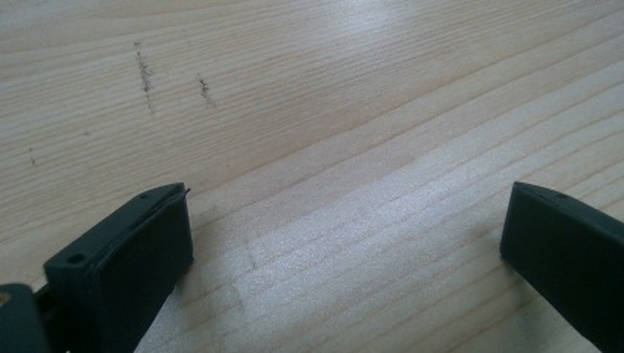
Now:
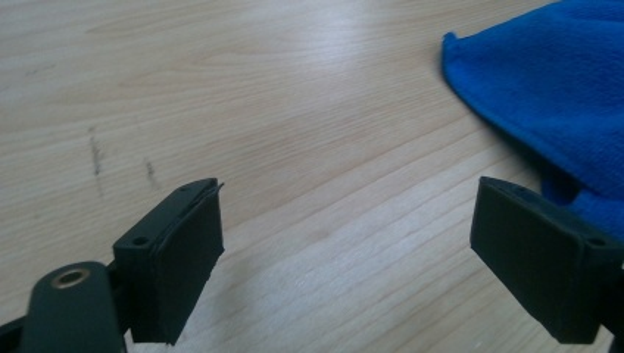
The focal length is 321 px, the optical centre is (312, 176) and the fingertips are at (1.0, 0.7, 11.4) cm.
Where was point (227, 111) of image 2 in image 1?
[286, 24]
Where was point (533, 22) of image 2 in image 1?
out of view
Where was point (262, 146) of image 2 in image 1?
[329, 62]
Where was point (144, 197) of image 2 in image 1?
[200, 116]
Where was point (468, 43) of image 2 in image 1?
out of view
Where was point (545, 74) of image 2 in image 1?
out of view
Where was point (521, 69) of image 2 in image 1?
out of view
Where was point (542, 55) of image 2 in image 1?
out of view
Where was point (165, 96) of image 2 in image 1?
[215, 9]
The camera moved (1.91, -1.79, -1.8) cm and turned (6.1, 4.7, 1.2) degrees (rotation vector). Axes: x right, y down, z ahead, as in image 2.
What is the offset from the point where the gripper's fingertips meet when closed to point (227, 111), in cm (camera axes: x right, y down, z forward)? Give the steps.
In image 1: (286, 24)
Lens distortion: small
With the camera's turn undone = (286, 24) rotated by (-6.1, -4.7, -1.2) degrees = (258, 64)
Disparity in y = 64 - 111 = -47 px
Pixels from centre = 64 - 176 = -112 px
Depth = (focal length * move down - pixels from centre * move ahead) / disparity = (321 * (-1.79) - (-112) * (-1.8)) / (-47) = (-574.59 - 201.6) / (-47) = -776.19 / (-47) = 16.5 cm
Right of the camera = (x - centre x) * depth / focal length = (227 - 312) * 16.5 / 321 = -4.4 cm
Down from the camera = (y - centre y) * depth / focal length = (111 - 176) * 16.5 / 321 = -3.3 cm
From the fingertips = (right, down, depth) - fingertips = (-4.4, -3.3, 16.5) - (1.0, 0.7, 11.4) = (-5.4, -4.0, 5.1) cm
Would the fingertips close on that exact spot? no
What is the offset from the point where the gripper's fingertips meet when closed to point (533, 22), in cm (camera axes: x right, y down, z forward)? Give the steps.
In image 1: out of view, so can't triangulate
Depth by eye ~ 16.7 cm
Right of the camera ~ 11.7 cm
Down from the camera ~ -8.1 cm
From the fingertips = (right, down, depth) - fingertips = (11.7, -8.1, 16.7) - (1.0, 0.7, 11.4) = (10.7, -8.8, 5.3) cm
Would the fingertips close on that exact spot? no
